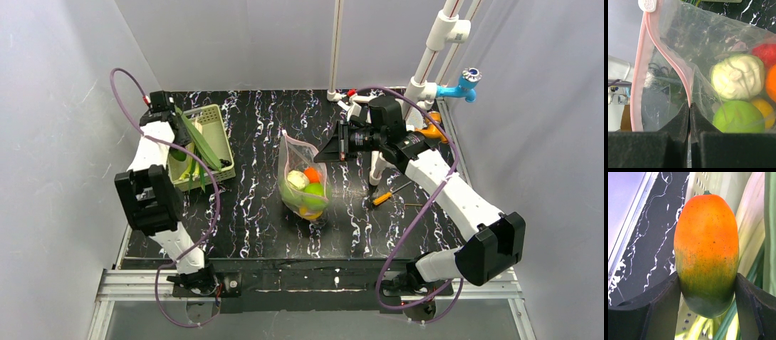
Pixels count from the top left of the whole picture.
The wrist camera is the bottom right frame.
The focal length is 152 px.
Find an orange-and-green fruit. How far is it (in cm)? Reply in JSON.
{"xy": [706, 242], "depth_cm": 10.7}
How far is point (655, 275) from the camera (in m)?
0.278
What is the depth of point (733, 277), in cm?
12.7
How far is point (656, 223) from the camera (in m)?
0.253
